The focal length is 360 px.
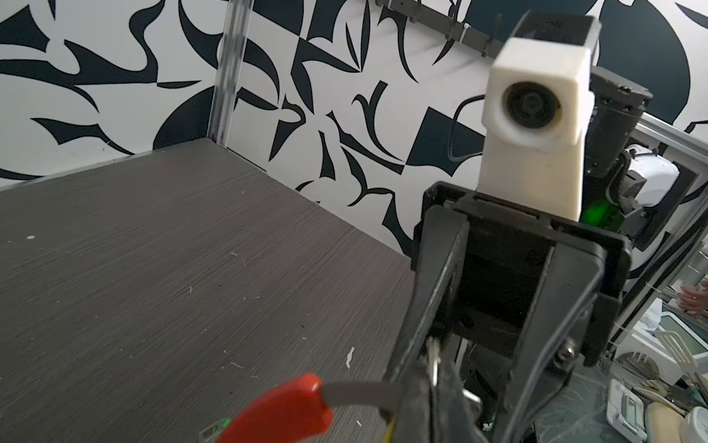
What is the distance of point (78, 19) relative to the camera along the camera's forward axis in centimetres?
63.6

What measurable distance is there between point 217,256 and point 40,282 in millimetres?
198

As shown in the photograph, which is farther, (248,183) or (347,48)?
(248,183)

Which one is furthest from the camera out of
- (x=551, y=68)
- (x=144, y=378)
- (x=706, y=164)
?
(x=706, y=164)

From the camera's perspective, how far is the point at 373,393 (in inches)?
4.20

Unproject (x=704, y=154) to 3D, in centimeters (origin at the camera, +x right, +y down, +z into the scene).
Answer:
(60.4, -10.2, 51.1)

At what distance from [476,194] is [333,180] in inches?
29.14

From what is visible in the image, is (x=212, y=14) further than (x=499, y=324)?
Yes

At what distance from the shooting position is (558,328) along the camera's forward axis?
0.391 ft

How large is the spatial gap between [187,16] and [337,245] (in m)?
0.53

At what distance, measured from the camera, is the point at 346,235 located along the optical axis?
808 mm

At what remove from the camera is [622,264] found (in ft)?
0.47

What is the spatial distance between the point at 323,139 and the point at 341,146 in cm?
4.7

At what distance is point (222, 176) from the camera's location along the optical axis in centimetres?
84.9

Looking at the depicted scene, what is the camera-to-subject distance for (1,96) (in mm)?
619

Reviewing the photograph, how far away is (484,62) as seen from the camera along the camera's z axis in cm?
64.6

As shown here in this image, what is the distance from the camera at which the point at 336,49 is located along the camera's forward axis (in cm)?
78.1

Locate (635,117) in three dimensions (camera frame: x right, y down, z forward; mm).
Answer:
(159, -54, 173)

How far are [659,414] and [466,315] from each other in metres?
0.68

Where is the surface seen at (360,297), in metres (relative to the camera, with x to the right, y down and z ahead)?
(0.019, 0.123, 0.676)

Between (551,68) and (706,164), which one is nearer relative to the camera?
(551,68)

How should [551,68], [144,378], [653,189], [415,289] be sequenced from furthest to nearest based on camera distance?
[144,378] → [653,189] → [415,289] → [551,68]

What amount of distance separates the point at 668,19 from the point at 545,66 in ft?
2.13
